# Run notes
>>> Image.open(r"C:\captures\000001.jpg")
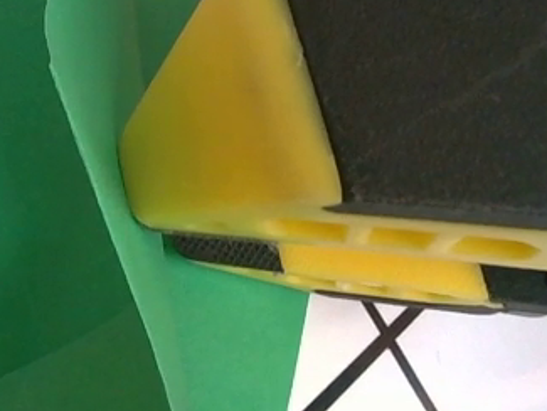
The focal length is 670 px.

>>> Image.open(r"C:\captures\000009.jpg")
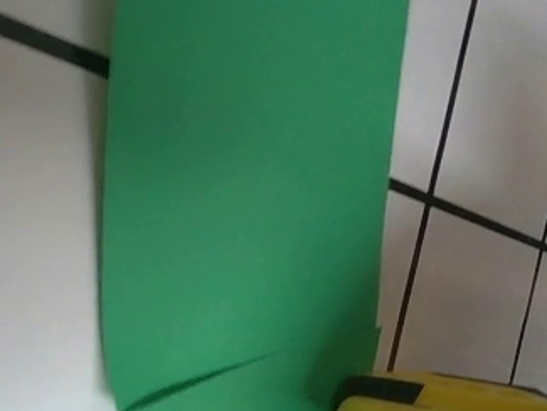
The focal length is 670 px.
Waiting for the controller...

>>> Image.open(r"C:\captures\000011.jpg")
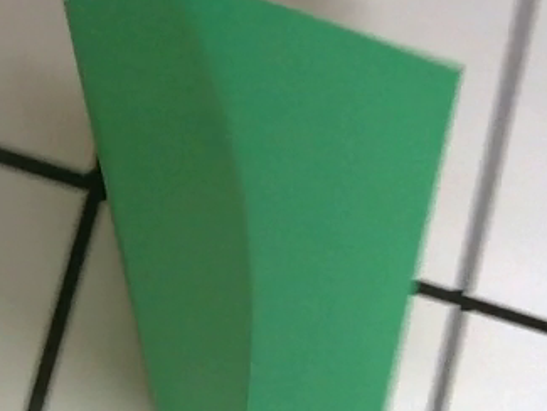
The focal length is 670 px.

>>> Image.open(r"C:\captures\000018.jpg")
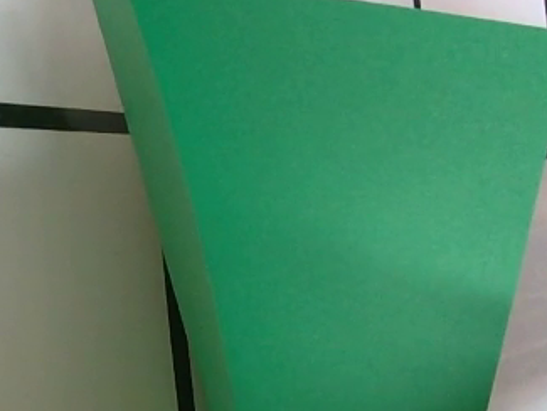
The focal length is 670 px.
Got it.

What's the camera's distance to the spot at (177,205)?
Its depth is about 11.2 centimeters.
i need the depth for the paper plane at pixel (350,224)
It's roughly 11.2 centimeters from the lens.
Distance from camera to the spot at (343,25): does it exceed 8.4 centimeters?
Yes
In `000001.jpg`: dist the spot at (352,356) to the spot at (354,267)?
Straight line: 4.1 centimeters.
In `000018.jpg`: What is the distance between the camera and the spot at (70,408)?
It's 10.6 centimeters away.
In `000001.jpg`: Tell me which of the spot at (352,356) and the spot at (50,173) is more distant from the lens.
Farther: the spot at (352,356)
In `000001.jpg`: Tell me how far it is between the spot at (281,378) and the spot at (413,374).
Around 4.7 centimeters.
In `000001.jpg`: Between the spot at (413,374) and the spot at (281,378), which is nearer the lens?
Should be the spot at (281,378).
